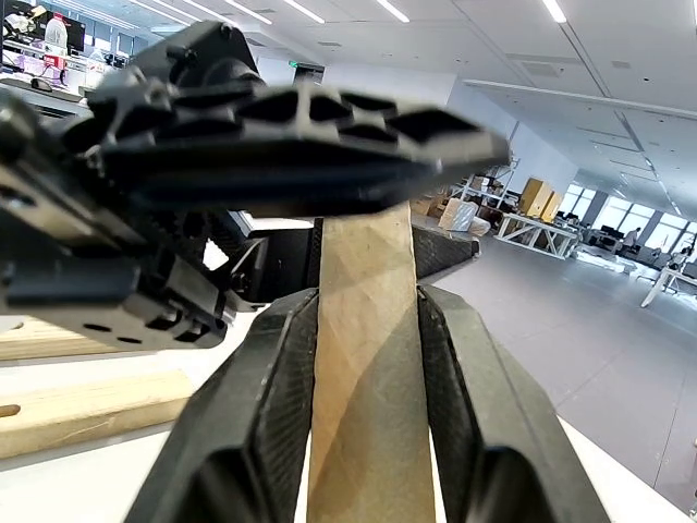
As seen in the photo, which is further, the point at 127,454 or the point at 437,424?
the point at 127,454

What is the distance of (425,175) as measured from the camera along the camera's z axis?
0.218 ft

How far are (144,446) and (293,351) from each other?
0.727 ft

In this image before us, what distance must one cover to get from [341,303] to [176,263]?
0.045m

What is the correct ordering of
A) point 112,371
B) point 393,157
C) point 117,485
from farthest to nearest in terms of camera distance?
point 112,371, point 117,485, point 393,157

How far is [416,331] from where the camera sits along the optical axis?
88mm

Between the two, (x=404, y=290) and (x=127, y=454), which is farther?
(x=127, y=454)

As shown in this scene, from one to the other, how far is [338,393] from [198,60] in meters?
0.121

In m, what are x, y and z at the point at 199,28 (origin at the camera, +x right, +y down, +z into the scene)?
(-0.058, -0.089, 0.118)

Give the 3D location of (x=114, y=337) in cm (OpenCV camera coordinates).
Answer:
(-6.7, 1.6, 8.9)

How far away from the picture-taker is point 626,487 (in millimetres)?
325

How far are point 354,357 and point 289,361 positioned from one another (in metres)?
0.022

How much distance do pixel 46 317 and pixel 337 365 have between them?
68 millimetres

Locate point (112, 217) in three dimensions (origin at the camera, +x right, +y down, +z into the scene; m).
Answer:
(-0.054, -0.013, 0.072)

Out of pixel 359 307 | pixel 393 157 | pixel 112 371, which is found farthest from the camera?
pixel 112 371

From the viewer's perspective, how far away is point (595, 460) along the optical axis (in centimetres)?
34.9

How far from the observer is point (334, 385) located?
8.4 cm

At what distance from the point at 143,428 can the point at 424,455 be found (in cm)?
23.3

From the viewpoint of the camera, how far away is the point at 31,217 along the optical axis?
0.066 metres

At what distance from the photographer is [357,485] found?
0.078 m

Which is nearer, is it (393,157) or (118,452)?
(393,157)

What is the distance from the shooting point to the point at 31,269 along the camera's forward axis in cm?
7.3

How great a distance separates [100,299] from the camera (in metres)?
0.072
